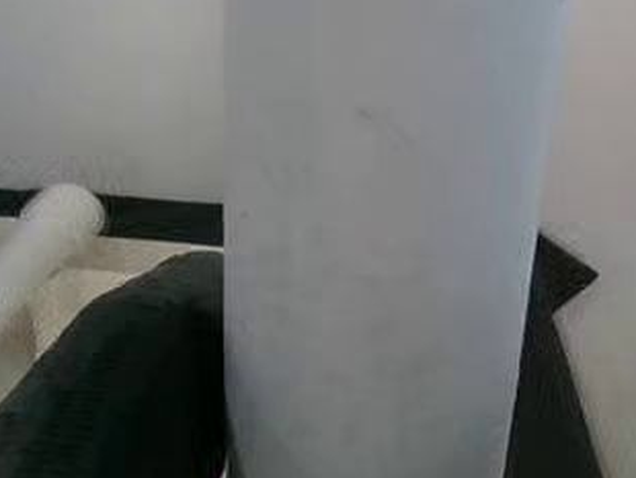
the spot at pixel (x=388, y=282) depth from viewpoint (millimeters)	70
the spot at pixel (x=95, y=273)/the spot at pixel (x=399, y=206) farther from lens	spot at pixel (x=95, y=273)
the spot at pixel (x=513, y=122) distance from lens (millimeters)	67
the spot at pixel (x=300, y=83) to the spot at pixel (x=388, y=282) dist (millimeters)	18
